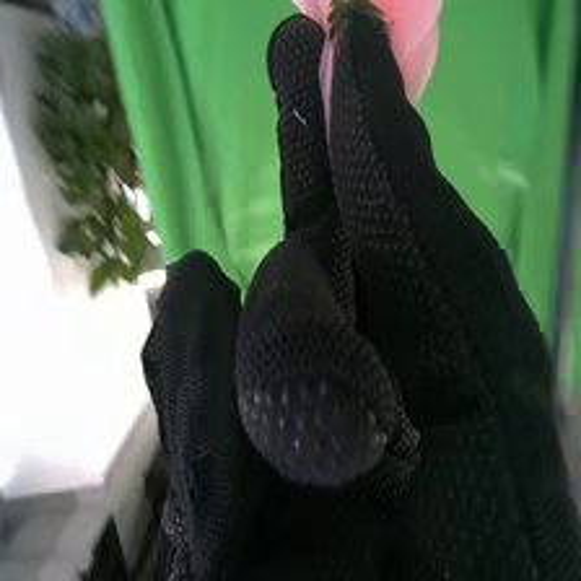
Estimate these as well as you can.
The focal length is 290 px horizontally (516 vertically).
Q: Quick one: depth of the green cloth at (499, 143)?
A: 110.1 centimeters.
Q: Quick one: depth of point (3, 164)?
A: 215.0 centimeters.
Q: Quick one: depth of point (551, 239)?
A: 114.2 centimeters.
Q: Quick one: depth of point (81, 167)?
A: 241.4 centimeters.
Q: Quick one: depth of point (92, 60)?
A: 235.1 centimeters.
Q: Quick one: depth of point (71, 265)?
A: 251.2 centimeters.
